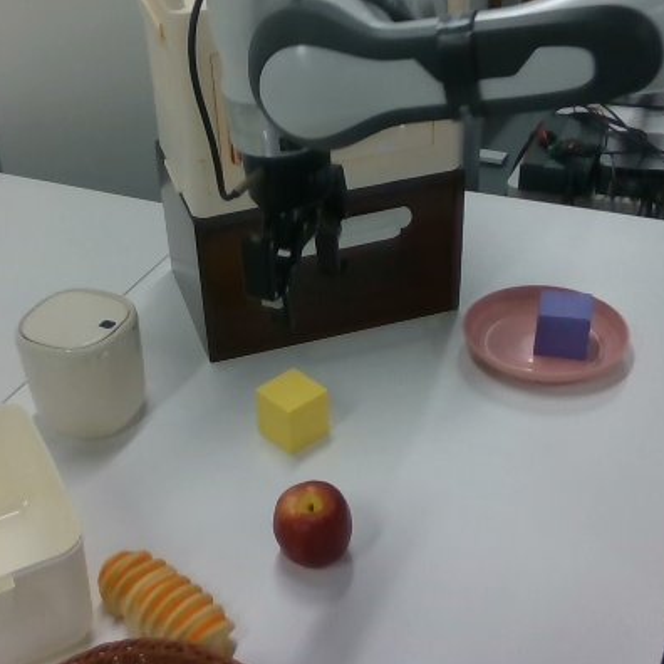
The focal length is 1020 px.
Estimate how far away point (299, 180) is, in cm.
83.9
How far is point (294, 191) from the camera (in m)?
0.845
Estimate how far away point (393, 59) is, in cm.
63.8
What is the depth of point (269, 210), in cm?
86.2
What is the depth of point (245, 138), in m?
0.822
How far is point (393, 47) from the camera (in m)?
0.635
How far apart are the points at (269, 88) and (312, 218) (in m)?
0.246
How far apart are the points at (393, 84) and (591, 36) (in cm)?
12.0
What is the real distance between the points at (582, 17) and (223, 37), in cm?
28.2
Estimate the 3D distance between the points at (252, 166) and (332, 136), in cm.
16.8
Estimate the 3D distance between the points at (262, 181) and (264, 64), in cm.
18.5
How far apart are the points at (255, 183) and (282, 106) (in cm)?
18.2
